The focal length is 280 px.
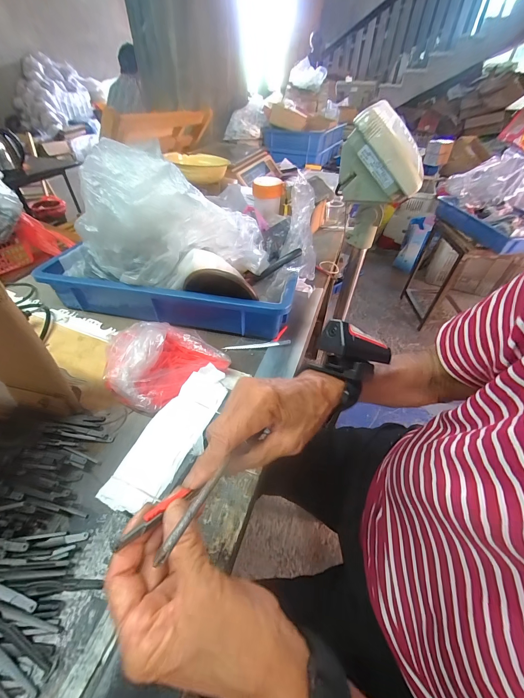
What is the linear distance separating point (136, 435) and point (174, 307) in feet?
0.639

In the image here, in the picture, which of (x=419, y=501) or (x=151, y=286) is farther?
(x=151, y=286)

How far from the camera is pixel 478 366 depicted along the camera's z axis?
0.262 m

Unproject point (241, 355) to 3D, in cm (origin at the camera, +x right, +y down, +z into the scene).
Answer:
(-3.3, 1.0, 43.9)

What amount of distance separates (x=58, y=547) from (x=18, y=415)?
160mm

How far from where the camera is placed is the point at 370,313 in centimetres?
159.0

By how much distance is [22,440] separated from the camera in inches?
11.47

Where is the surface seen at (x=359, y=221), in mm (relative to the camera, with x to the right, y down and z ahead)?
(222, -292, 640)

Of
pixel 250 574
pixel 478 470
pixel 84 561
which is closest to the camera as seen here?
pixel 478 470

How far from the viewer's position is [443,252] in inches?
64.70

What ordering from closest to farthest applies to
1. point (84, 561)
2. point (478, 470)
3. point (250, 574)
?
1. point (478, 470)
2. point (84, 561)
3. point (250, 574)

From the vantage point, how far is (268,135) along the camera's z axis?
1178mm

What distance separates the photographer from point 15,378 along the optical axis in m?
0.312

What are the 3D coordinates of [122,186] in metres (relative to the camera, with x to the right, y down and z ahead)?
(-0.176, -0.206, 0.346)

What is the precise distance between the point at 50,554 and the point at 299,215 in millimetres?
568

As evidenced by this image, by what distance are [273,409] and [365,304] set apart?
158.9 cm

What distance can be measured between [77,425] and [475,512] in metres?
0.390

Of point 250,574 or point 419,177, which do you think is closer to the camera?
point 419,177

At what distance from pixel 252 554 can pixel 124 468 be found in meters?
0.682

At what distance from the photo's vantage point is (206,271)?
373mm

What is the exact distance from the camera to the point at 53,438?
0.307 meters

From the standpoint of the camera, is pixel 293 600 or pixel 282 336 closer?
pixel 293 600

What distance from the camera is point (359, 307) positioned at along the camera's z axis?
1.618 meters
